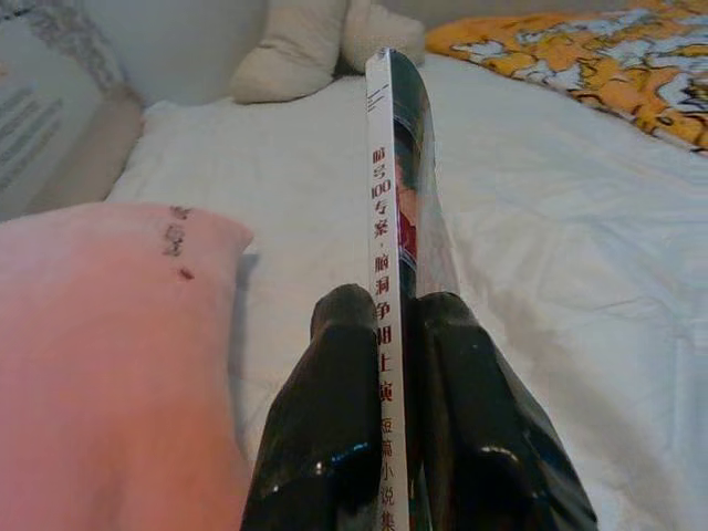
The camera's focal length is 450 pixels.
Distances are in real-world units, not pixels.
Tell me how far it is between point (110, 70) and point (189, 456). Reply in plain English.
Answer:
Best guess: 1049 mm.
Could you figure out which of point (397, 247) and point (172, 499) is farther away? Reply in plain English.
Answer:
The farther one is point (172, 499).
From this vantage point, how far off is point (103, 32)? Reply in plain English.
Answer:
Around 1015 mm.
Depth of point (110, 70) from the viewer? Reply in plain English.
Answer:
Somewhere near 993 mm.
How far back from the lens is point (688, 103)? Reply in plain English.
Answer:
Roughly 635 mm from the viewpoint.
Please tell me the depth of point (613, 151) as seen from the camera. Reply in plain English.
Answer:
Roughly 589 mm from the viewpoint.
